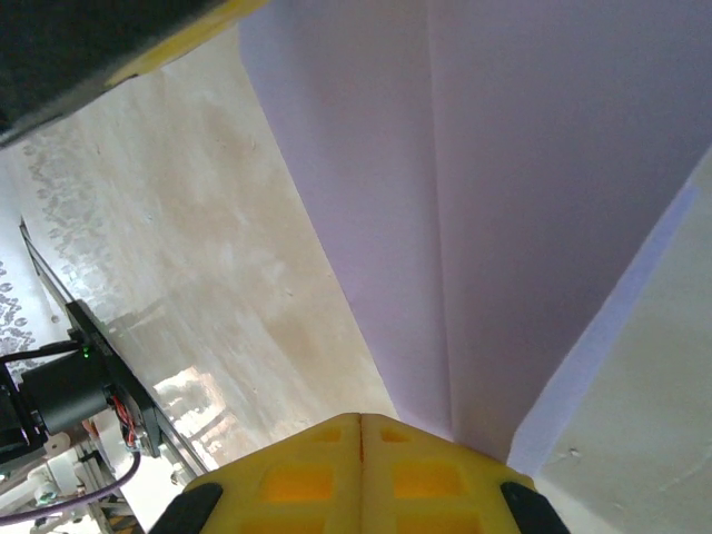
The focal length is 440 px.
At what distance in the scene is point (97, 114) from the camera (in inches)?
8.19

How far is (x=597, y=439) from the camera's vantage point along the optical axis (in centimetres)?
7.6

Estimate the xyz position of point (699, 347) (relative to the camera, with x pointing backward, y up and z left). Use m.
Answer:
(-0.060, -0.011, -0.048)

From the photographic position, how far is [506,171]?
71mm

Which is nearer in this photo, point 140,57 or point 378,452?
point 140,57

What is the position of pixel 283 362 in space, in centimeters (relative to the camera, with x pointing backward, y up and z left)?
(-15.4, -3.2, 2.6)

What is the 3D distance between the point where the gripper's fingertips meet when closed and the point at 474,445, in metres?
0.026

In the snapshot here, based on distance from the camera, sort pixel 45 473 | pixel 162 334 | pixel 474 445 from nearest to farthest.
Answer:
pixel 474 445 < pixel 162 334 < pixel 45 473

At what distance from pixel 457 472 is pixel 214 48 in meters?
0.120

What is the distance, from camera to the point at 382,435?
80 mm

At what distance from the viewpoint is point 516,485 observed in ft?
0.206

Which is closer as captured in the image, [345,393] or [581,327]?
[581,327]

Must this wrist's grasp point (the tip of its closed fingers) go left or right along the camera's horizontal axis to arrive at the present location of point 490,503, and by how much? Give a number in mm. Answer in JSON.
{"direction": "right", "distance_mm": 17}

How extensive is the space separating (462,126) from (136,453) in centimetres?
49.8

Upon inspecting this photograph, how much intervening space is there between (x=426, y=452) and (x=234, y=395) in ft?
0.489

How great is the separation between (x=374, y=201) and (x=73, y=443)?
3.483 ft

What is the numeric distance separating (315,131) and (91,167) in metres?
0.202

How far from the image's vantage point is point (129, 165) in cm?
19.9

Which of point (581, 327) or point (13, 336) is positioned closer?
point (581, 327)

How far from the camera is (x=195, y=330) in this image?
21.1cm

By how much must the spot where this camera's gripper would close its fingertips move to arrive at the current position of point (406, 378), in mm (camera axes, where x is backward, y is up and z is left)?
(-14, 9, -12)

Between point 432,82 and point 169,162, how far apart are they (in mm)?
124

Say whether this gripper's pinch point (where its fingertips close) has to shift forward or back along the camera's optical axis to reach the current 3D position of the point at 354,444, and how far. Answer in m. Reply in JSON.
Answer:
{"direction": "back", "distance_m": 0.018}

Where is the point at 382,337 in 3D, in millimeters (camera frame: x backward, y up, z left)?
(-109, -16, -6)

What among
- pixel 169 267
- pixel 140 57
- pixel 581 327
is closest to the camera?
pixel 140 57

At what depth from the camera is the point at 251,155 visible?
0.124 metres

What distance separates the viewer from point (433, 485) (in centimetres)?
7.2
